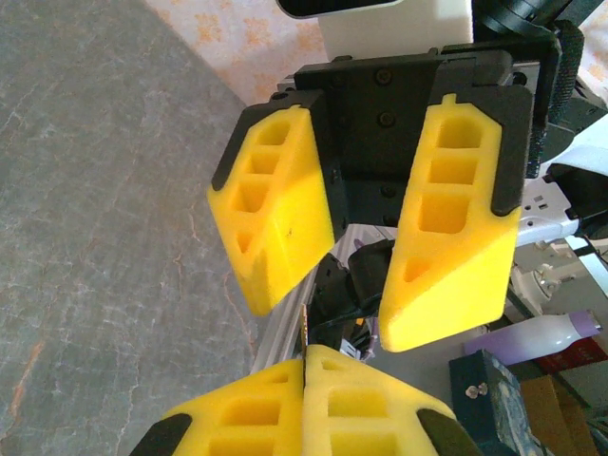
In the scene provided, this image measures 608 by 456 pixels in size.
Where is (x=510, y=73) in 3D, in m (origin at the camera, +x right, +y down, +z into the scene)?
(0.060, -0.044, 0.106)

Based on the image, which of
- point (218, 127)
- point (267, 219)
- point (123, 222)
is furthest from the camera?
point (218, 127)

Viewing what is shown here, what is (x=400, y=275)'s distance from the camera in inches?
3.15

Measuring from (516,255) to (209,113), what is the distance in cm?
119.0

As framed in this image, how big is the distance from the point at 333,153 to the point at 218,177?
4.7 centimetres

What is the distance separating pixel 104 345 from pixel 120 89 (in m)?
0.342

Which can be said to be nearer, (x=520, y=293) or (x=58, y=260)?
(x=58, y=260)

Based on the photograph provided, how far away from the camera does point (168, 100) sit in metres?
0.555

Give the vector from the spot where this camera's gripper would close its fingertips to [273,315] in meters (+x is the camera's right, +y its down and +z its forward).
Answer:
(-0.036, 0.079, 0.396)

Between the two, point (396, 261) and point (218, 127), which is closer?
point (396, 261)

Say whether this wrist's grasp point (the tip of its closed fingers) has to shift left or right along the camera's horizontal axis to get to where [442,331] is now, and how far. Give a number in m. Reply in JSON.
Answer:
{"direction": "right", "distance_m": 0.033}

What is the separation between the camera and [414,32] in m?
0.125

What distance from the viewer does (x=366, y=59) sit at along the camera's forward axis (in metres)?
0.131

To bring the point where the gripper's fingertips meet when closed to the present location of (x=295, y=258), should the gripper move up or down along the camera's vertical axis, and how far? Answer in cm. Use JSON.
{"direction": "up", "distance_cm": 2.5}

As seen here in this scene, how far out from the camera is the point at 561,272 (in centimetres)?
123.4

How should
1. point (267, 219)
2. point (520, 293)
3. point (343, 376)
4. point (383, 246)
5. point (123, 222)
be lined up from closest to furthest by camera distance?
1. point (343, 376)
2. point (267, 219)
3. point (123, 222)
4. point (383, 246)
5. point (520, 293)

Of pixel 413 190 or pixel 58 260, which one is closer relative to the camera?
pixel 413 190

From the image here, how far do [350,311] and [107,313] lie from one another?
302mm

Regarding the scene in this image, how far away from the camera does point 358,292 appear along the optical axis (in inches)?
19.57

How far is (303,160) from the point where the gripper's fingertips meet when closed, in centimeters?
6.1

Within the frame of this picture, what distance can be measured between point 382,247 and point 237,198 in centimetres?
40.6

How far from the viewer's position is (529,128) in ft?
0.287

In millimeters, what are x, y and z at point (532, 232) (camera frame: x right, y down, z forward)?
(251, 4, 399)

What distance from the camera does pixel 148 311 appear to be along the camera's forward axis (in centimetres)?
37.6

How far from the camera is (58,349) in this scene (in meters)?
0.307

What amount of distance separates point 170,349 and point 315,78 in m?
0.326

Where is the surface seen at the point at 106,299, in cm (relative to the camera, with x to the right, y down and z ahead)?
(-18.3, 6.7, 35.3)
